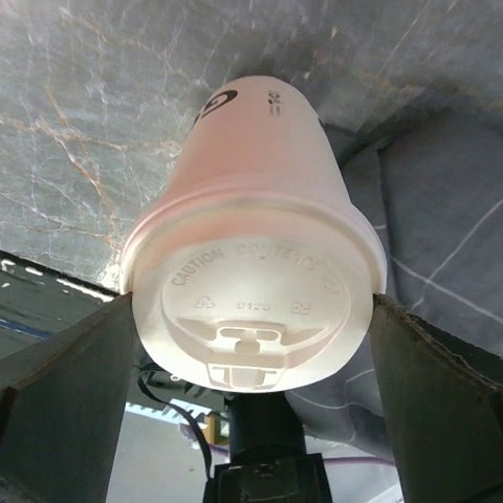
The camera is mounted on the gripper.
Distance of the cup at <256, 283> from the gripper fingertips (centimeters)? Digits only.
2.0

